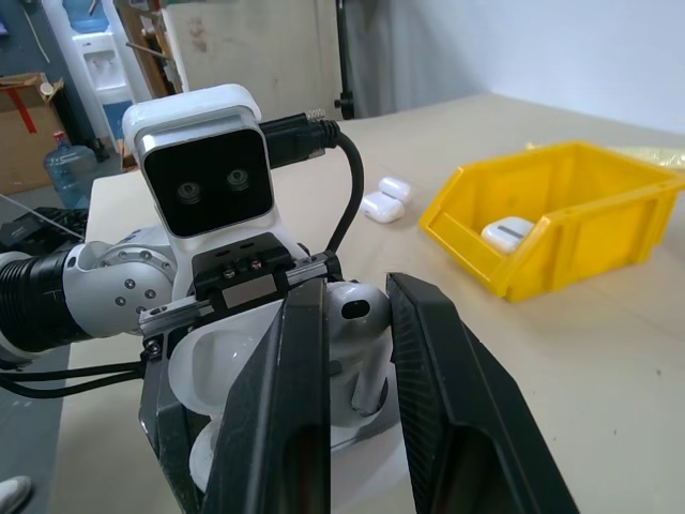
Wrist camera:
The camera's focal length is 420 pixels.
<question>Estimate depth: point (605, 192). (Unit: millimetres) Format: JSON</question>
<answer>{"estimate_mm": 391}</answer>
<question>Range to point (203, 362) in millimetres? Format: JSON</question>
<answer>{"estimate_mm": 102}</answer>
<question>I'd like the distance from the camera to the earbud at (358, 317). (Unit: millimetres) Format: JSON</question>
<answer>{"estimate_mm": 93}</answer>
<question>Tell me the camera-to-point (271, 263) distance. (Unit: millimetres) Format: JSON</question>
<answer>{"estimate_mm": 142}</answer>
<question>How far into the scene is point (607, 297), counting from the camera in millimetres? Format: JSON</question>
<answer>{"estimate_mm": 317}</answer>
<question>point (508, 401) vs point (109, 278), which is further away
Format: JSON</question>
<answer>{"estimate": "point (109, 278)"}</answer>
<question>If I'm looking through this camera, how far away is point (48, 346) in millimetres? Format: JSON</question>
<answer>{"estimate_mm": 233}</answer>
